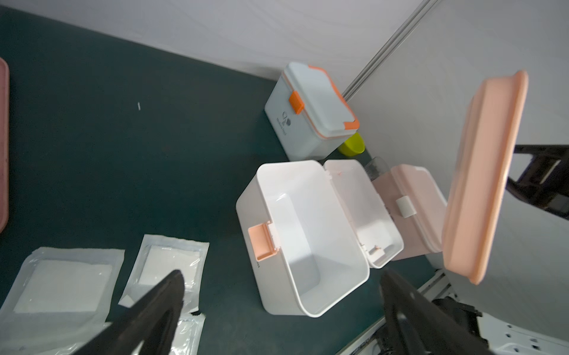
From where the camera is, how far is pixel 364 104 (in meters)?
0.874

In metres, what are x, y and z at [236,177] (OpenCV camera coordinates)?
(-0.099, 0.009, 0.433)

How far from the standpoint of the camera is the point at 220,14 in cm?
48.7

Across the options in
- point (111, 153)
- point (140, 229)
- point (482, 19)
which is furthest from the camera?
point (482, 19)

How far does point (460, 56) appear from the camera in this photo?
1.992 feet

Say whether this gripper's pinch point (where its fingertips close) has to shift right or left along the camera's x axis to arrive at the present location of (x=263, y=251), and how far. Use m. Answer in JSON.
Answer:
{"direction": "left", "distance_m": 0.026}

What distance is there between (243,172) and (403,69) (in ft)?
2.334

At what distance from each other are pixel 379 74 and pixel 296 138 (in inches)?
22.23

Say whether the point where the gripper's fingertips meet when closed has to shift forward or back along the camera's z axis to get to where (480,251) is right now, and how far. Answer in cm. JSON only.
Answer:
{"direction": "forward", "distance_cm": 11.7}

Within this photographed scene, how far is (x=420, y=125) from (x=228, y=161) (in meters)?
0.672

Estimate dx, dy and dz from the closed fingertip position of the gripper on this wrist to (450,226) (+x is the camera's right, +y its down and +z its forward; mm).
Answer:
(200, 9, 140)

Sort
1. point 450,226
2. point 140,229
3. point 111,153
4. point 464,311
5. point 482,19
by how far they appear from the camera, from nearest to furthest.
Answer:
1. point 450,226
2. point 140,229
3. point 111,153
4. point 464,311
5. point 482,19

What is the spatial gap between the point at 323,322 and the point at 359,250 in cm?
15.8

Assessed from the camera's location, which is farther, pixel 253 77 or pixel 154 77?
pixel 253 77

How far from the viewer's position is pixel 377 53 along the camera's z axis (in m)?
0.778

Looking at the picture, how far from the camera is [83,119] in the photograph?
33.9cm

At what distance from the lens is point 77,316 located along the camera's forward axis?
235 mm

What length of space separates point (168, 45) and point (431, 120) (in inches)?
32.28

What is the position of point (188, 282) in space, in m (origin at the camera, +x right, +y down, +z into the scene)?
(-0.141, 0.156, 0.302)

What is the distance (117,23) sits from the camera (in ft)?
1.395

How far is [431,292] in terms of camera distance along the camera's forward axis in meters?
0.556

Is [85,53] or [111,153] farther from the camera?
[85,53]

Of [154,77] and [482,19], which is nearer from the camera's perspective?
[154,77]

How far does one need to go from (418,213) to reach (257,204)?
15.82 inches

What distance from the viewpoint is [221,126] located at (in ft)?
1.570

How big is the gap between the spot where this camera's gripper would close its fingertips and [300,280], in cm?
33.1

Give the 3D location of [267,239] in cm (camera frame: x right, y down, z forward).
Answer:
(-2.1, 8.8, 27.9)
